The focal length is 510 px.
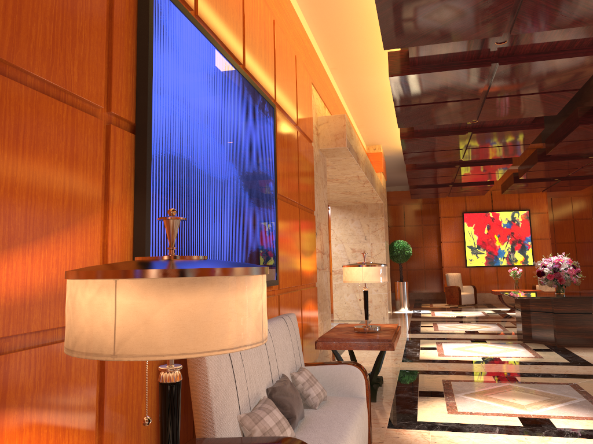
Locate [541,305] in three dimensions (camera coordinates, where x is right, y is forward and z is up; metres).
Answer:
(3.78, 7.94, -1.61)

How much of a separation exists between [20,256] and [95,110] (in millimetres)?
675

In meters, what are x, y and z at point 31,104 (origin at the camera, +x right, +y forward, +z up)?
(-0.83, 1.60, 0.30)

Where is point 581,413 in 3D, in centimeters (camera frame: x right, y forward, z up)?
(237, 427, -177)

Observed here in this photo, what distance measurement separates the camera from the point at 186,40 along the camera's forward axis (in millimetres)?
2599

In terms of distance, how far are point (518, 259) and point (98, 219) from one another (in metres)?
15.9

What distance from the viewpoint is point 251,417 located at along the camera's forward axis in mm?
2328

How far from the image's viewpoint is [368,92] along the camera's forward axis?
8.72 metres

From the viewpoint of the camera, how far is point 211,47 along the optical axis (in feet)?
9.57

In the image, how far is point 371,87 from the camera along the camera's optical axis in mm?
8471

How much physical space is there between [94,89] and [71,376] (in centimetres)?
102

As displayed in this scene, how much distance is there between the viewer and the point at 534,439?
12.1 feet

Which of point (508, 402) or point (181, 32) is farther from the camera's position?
point (508, 402)

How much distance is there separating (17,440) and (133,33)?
159cm

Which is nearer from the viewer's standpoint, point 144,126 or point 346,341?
point 144,126

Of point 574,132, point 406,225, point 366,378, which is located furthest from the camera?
point 406,225

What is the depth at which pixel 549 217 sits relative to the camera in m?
17.8

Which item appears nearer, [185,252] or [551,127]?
[185,252]

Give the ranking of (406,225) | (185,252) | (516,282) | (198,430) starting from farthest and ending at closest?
(406,225) → (516,282) → (185,252) → (198,430)

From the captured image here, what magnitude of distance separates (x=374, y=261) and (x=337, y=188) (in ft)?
10.4

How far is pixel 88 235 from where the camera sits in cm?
184

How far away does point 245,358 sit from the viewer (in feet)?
8.36

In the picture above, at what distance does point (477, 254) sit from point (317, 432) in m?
14.5
